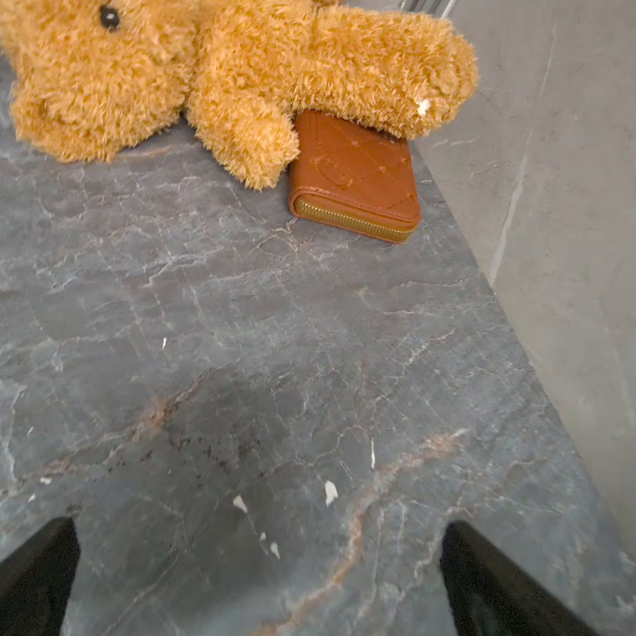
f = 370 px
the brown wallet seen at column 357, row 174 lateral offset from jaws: 6.7 cm to the right
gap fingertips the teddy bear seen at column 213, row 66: 26.3 cm
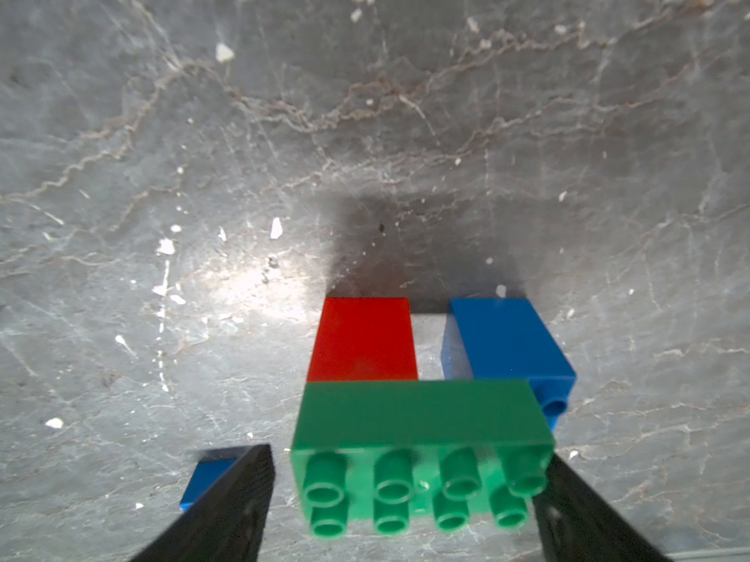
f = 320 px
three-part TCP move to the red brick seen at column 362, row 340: 1.5 cm to the left, 2.6 cm up, 2.2 cm forward
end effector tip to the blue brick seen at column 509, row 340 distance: 4.8 cm
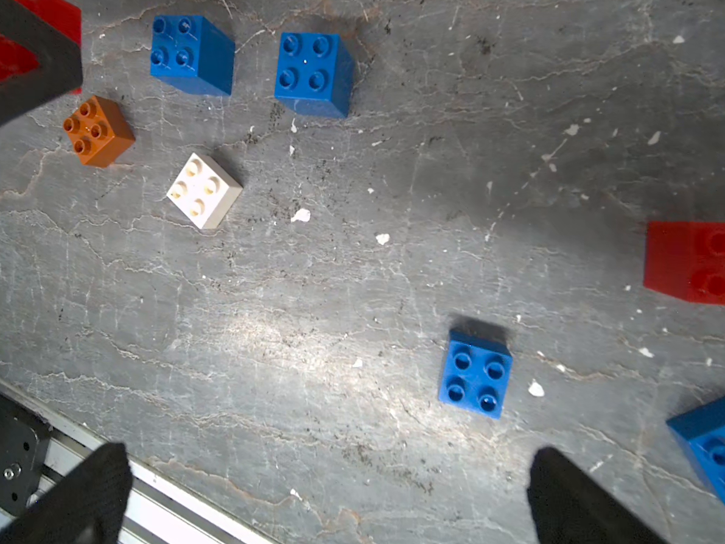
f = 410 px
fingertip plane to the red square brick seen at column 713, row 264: 8.4 cm
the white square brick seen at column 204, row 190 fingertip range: 18.5 cm
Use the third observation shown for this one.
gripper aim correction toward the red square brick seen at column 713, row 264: 15.5 cm to the right, 0.1 cm up
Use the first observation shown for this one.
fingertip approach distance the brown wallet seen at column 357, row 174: 23.5 cm
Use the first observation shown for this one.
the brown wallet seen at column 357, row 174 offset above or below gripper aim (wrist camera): 5.6 cm up
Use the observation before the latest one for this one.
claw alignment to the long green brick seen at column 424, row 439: 0.4 cm to the right, 2.4 cm up
